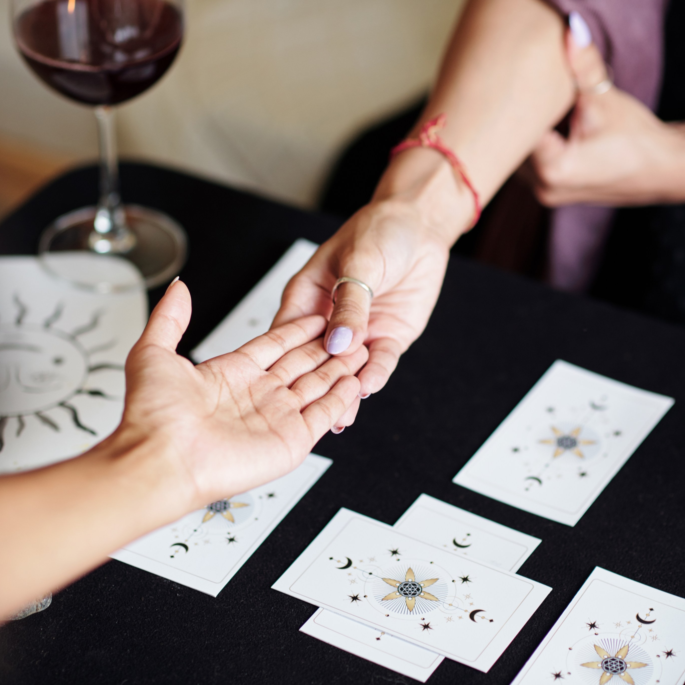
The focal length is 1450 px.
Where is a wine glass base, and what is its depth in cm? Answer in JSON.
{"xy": [142, 255], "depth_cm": 79.4}
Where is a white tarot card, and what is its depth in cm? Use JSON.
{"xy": [412, 590], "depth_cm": 60.1}
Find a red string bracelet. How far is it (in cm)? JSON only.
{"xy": [442, 149], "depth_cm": 80.3}
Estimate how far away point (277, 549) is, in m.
0.616
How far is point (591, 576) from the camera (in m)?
0.608
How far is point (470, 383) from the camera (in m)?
0.704
